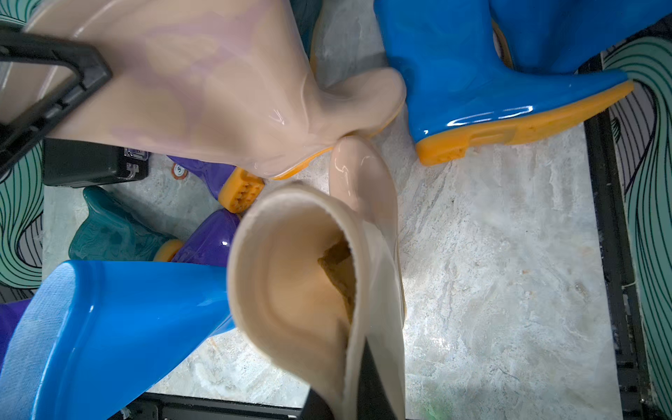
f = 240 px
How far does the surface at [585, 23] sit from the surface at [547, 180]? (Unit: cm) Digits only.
18.3

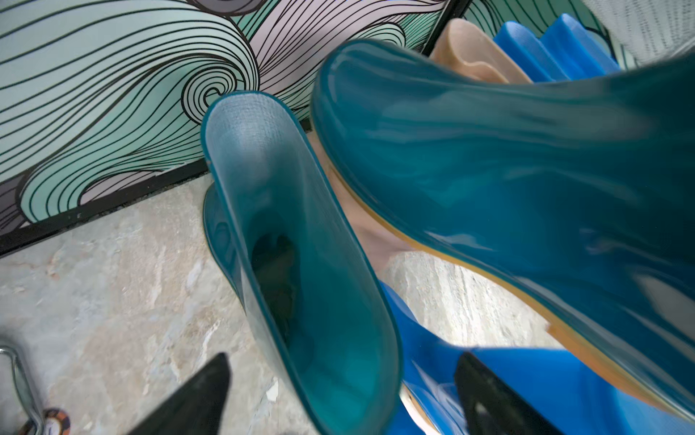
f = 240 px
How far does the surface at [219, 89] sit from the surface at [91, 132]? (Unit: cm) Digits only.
15.3

